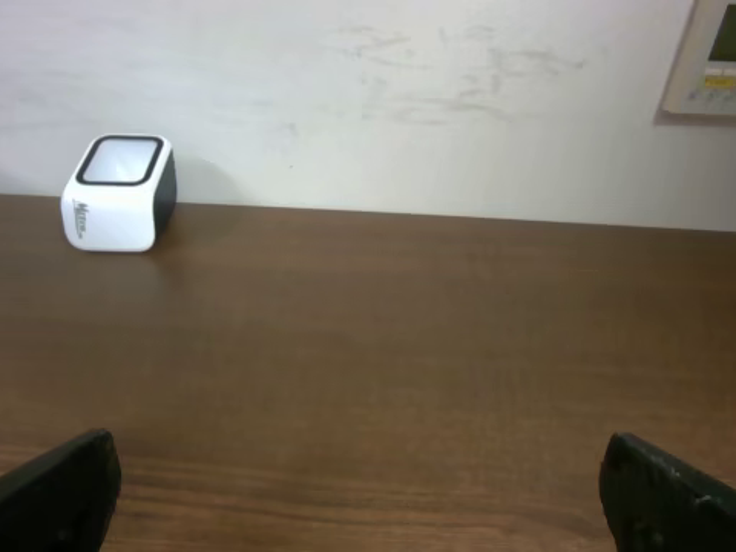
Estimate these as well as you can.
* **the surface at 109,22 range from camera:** 52.7 centimeters
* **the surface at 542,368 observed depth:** 38.4 centimeters
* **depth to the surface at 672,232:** 64.1 centimeters
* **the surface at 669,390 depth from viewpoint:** 37.2 centimeters
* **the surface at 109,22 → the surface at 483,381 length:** 53.2 centimeters
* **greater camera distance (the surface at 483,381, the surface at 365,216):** the surface at 365,216
